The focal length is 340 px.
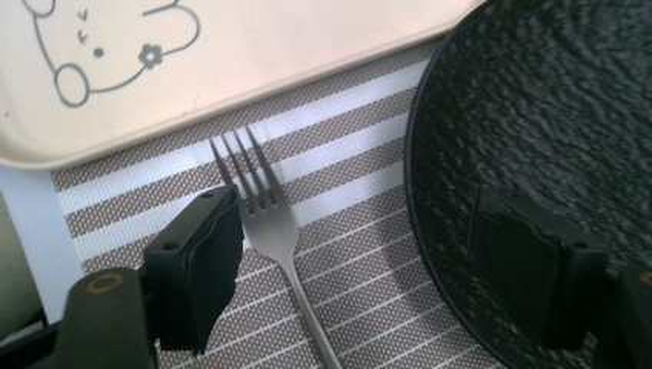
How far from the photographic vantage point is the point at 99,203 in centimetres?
15.2

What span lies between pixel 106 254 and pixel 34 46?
10.3cm

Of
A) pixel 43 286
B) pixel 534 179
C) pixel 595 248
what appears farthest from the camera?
pixel 534 179

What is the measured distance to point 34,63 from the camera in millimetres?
154

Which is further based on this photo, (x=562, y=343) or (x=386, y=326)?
(x=386, y=326)

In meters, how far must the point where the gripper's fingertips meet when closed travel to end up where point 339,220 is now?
0.055

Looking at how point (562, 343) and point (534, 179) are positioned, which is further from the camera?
point (534, 179)

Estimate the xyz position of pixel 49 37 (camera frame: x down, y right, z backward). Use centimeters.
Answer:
(-6.9, -13.0, -15.6)

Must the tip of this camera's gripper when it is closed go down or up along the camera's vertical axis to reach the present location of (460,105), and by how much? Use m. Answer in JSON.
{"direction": "up", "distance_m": 0.045}

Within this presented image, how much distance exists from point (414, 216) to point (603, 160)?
117mm

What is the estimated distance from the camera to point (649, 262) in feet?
0.560

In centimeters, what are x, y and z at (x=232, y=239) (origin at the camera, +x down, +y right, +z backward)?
(1.5, -2.5, -8.9)

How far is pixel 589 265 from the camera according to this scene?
62mm

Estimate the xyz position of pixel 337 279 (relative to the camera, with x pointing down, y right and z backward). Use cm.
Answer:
(4.6, 0.6, -16.2)

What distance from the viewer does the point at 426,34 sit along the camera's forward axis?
0.550ft

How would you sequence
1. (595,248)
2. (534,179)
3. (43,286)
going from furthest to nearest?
(534,179) > (43,286) > (595,248)

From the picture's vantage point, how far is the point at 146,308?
0.207ft

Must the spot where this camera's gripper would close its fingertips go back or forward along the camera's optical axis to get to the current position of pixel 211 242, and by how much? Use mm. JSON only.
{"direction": "back", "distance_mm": 36}

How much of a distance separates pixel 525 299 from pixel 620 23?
191 millimetres

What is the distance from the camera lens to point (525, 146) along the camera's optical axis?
172 millimetres

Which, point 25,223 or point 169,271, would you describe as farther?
point 25,223

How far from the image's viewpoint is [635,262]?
0.559 ft

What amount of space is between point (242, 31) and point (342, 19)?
0.052m

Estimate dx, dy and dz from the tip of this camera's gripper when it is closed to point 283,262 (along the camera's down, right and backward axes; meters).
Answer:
(0.030, -0.029, -0.046)

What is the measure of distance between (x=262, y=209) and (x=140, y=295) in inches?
4.03

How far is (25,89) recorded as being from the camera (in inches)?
5.99

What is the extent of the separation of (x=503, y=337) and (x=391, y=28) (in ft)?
0.524
